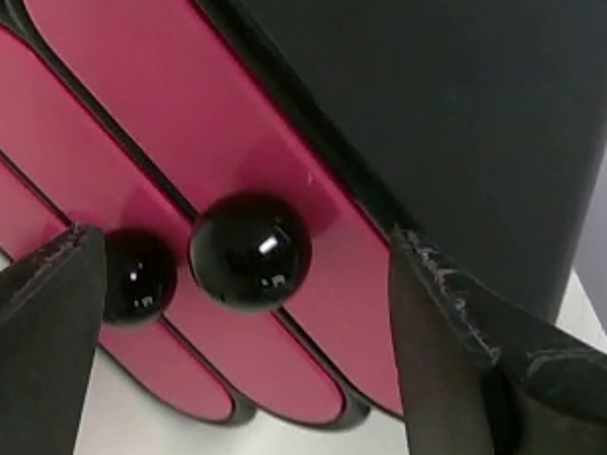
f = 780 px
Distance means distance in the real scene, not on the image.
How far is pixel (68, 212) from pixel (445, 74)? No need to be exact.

about 13 cm

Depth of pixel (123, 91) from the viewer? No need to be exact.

about 19 cm

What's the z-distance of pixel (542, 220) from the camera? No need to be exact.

about 23 cm

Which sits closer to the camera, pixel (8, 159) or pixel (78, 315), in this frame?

pixel (78, 315)

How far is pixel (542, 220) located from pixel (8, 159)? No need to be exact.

about 17 cm

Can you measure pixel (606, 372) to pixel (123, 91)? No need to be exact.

about 14 cm

